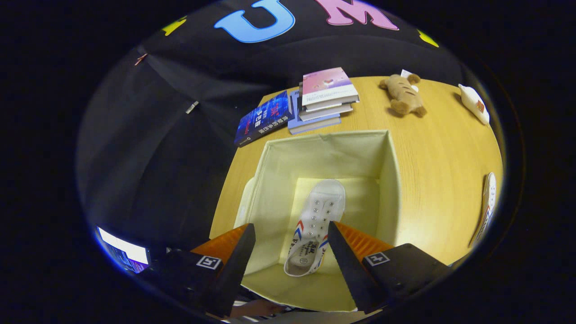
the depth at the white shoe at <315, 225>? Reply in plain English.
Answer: I'd estimate 26.8 cm.
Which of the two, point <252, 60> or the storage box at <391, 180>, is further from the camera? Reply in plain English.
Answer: Point <252, 60> lies farther out.
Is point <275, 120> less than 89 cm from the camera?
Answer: yes
